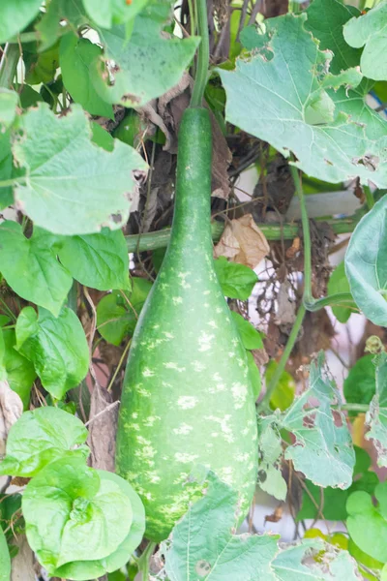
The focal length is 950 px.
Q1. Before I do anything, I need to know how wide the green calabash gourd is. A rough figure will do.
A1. I'd estimate 111 millimeters.

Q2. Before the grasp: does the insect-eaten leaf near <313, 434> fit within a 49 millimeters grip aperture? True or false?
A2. False.

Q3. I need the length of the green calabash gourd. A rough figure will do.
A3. It's 402 millimeters long.

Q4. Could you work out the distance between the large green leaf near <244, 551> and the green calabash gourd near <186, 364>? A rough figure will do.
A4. Around 176 millimeters, point to point.

